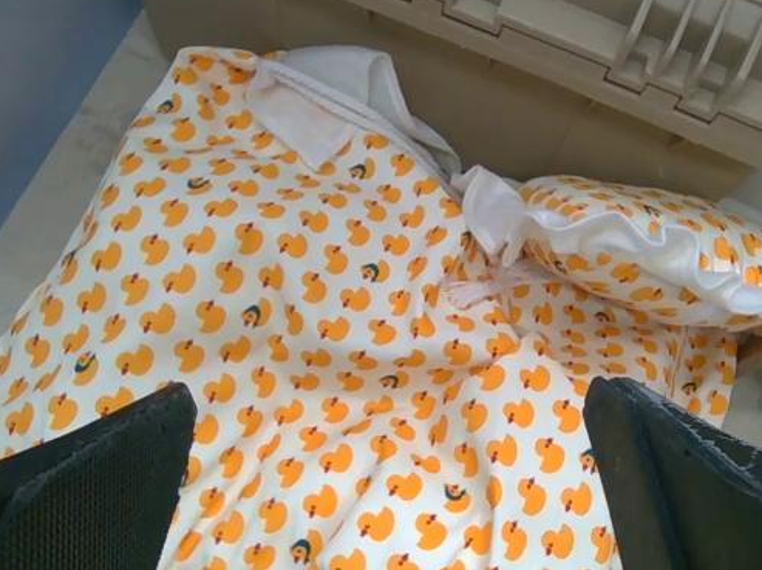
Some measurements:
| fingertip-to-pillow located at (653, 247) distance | 19.4 centimeters. |
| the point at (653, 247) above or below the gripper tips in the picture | Above. |
